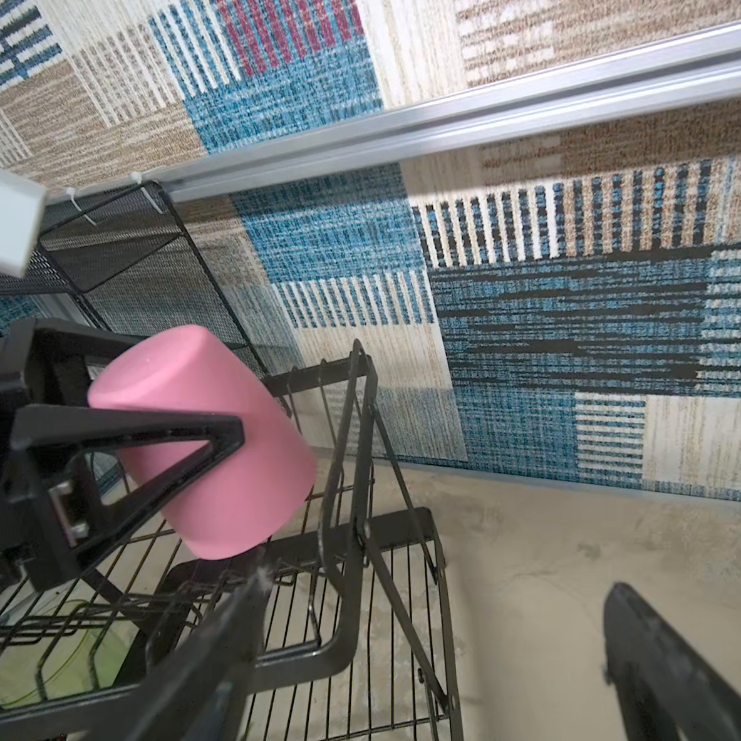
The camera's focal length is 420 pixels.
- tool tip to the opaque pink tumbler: 16 centimetres
